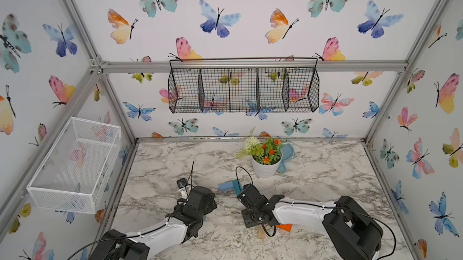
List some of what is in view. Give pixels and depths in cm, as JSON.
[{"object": "white pot with flowers", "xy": [267, 154], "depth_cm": 98.9}]
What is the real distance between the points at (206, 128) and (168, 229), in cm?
72.8
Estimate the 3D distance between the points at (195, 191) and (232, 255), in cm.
30.9
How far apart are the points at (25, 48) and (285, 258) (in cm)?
100.8
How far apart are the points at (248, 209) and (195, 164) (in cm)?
44.7
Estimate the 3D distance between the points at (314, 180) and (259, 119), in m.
0.382
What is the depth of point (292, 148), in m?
1.190
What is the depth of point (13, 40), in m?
0.641
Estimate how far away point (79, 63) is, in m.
0.922
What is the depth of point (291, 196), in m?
1.040
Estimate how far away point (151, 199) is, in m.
1.025
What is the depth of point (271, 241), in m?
0.910
